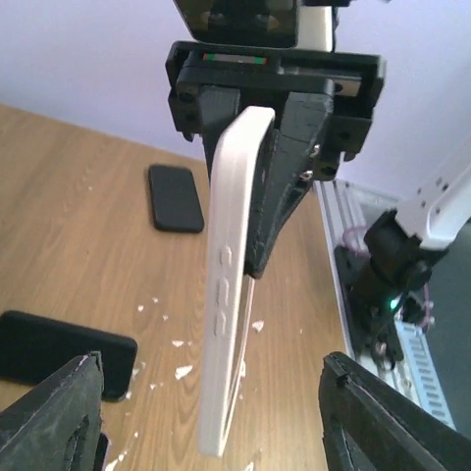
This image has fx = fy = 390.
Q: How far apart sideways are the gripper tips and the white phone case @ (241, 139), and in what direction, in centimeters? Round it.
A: right by 1 centimeter
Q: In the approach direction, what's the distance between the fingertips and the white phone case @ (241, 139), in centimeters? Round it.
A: 5 centimeters
